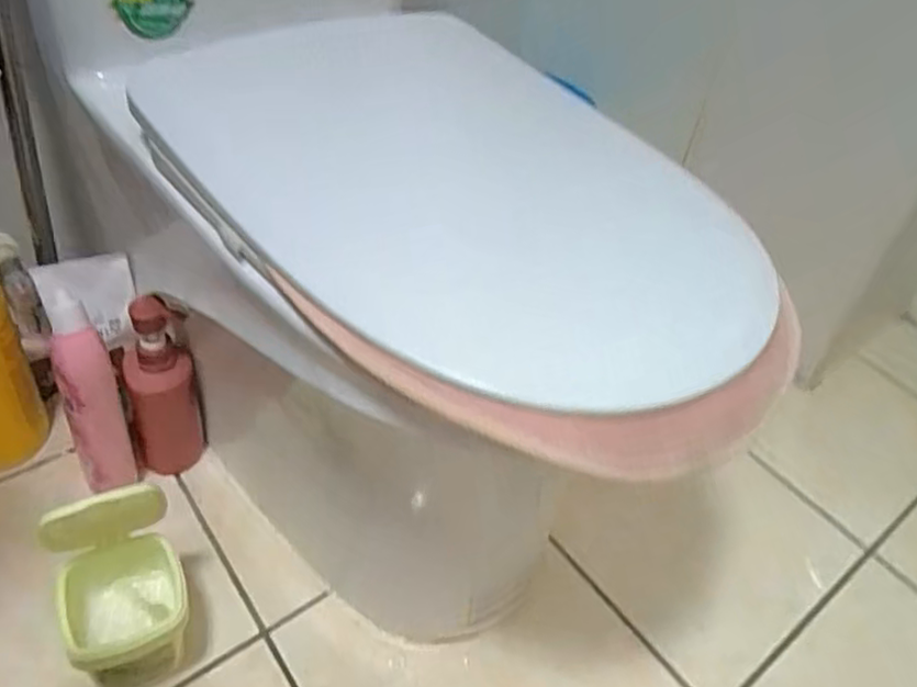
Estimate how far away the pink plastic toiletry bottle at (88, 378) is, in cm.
70.7
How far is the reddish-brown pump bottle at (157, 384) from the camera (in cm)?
76.8
